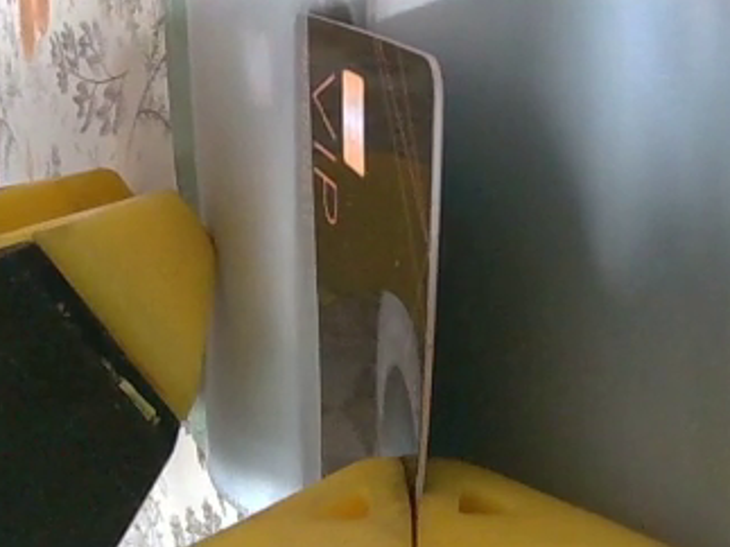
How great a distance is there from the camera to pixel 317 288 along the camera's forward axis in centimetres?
13.0

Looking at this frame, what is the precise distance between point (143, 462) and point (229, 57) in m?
0.063

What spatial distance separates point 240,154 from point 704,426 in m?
0.092

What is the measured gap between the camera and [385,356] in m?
0.111

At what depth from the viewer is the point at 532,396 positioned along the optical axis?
0.094 m

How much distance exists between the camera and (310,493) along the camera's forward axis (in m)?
0.085

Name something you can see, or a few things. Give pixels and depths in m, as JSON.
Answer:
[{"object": "black card", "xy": [376, 261], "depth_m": 0.109}]

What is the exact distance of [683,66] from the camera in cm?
7.0

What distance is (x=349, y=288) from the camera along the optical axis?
0.119m

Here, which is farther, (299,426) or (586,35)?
(299,426)

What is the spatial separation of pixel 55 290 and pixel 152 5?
110 mm

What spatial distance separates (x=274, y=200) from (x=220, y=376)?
0.041 metres

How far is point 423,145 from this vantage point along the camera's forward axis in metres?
0.092

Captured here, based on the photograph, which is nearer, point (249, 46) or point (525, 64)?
point (525, 64)

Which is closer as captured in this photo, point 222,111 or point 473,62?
point 473,62

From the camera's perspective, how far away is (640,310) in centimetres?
7.9

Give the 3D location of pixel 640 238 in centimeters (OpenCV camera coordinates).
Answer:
(2.5, -0.3, 7.8)

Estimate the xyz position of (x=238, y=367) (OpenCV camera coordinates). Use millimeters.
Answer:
(-22, 16, 158)
